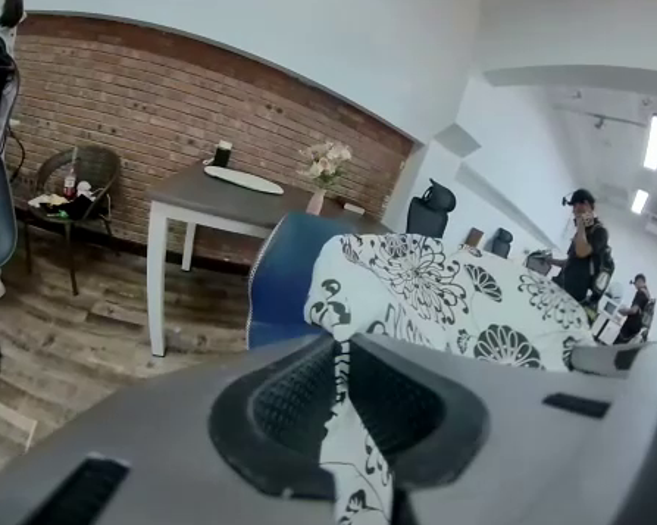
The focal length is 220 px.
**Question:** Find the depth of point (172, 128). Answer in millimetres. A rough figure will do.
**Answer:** 999

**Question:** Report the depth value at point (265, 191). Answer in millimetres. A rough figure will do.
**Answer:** 1004

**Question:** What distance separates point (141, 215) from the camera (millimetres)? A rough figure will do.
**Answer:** 1187

